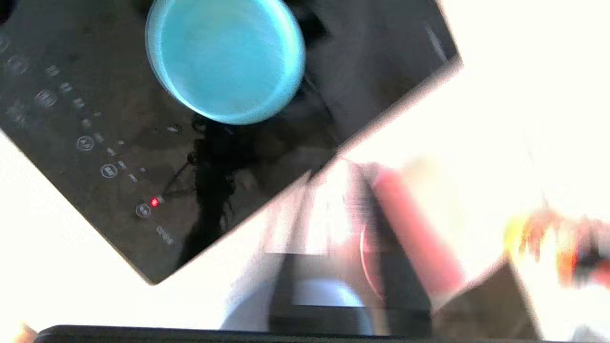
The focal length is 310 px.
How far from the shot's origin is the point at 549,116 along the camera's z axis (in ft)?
1.446

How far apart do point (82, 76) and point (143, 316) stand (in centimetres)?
25.5

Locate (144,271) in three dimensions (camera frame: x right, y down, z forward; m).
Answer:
(-0.173, 0.103, 0.330)

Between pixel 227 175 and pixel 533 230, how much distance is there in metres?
0.445

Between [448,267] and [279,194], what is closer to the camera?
[279,194]

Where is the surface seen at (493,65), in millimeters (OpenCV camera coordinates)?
(239, -140, 392)

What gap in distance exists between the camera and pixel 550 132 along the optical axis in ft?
1.469

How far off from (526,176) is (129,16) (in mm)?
537

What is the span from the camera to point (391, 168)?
1.253 feet

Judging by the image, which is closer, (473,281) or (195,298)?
(195,298)

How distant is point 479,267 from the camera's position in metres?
0.452

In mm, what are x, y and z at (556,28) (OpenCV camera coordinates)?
(330, -193, 404)

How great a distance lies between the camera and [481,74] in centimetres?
39.2

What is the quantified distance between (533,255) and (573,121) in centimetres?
20.4

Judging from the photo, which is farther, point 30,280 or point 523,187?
point 523,187

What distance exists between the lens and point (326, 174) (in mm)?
358

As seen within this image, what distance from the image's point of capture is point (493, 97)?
1.339 feet

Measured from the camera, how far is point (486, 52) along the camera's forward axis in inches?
15.20

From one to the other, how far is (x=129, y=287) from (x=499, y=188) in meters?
0.490

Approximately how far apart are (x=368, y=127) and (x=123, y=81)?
0.258 m

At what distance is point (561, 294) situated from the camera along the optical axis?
0.525 m
